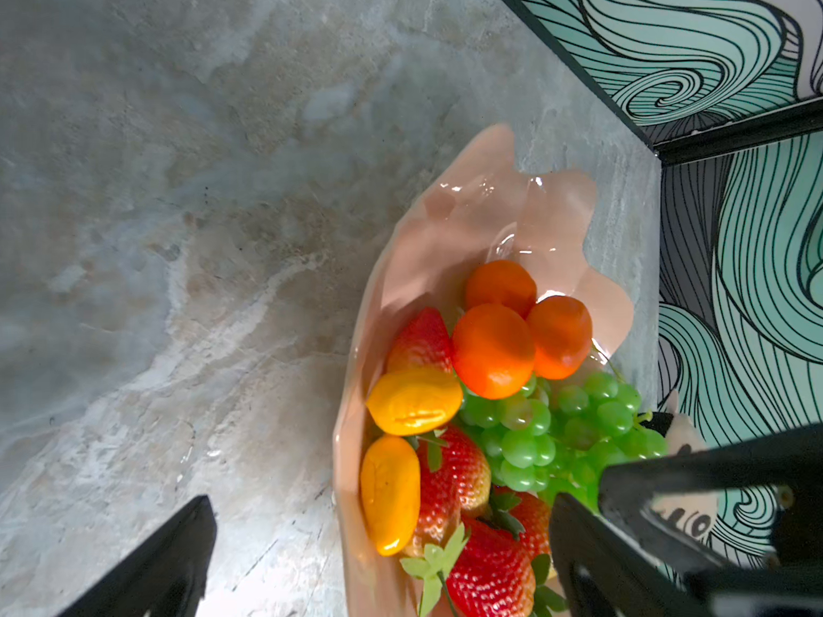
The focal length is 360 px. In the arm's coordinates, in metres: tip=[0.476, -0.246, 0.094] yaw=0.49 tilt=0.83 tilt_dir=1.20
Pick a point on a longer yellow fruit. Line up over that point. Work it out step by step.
Longer yellow fruit: pixel (388, 476)
Where the gripper would land: (266, 432)
Offset right in the picture: about 0.029 m
Offset up in the picture: about -0.010 m
Picture right, in the arm's axes = (cos(yaw), sin(yaw)) = (cos(0.49), sin(0.49)) = (0.882, 0.471)
Picture up, in the arm's axes = (-sin(yaw), cos(yaw)) = (-0.471, 0.882)
Move = offset right * picture right + offset up * picture up = 0.029 * (0.882, 0.471) + (-0.010) * (-0.471, 0.882) = (0.030, 0.005) m
New position = tip + move = (0.476, -0.246) + (0.030, 0.005) = (0.506, -0.241) m
Length of the move = sqrt(0.030^2 + 0.005^2) = 0.030 m
Lined up before moving (within 0.02 m)? 0.030 >= 0.02, so no
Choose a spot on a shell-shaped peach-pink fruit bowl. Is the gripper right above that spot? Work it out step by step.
Shell-shaped peach-pink fruit bowl: pixel (488, 213)
Where the gripper would land: (266, 432)
Offset right in the picture: about 0.108 m
Offset up in the picture: about 0.100 m
Picture right, in the arm's axes = (cos(yaw), sin(yaw)) = (cos(0.49), sin(0.49)) = (0.882, 0.471)
Picture up, in the arm's axes = (-sin(yaw), cos(yaw)) = (-0.471, 0.882)
Move = offset right * picture right + offset up * picture up = 0.108 * (0.882, 0.471) + 0.100 * (-0.471, 0.882) = (0.048, 0.139) m
New position = tip + move = (0.476, -0.246) + (0.048, 0.139) = (0.524, -0.107) m
Length of the move = sqrt(0.048^2 + 0.139^2) = 0.147 m
Lined up (within 0.02 m)? 0.147 >= 0.02, so no
